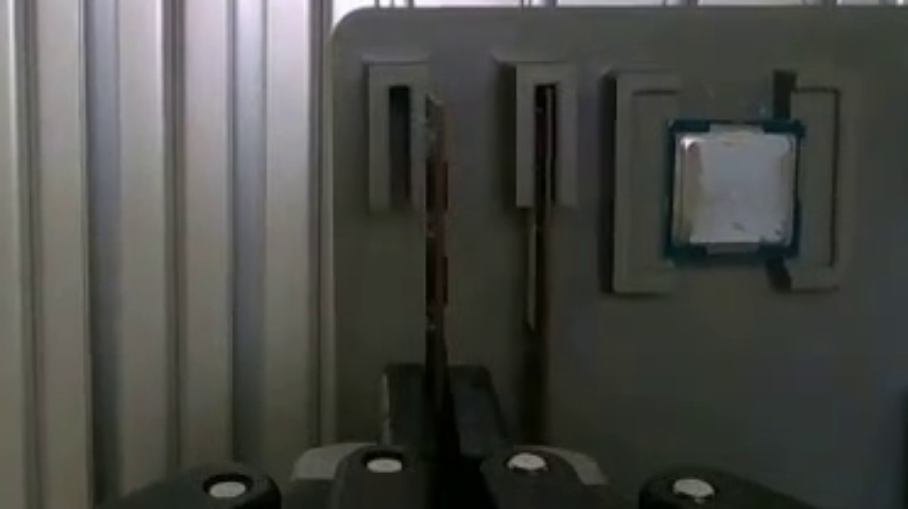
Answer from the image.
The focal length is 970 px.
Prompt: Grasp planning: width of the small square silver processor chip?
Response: ~0.032 m.

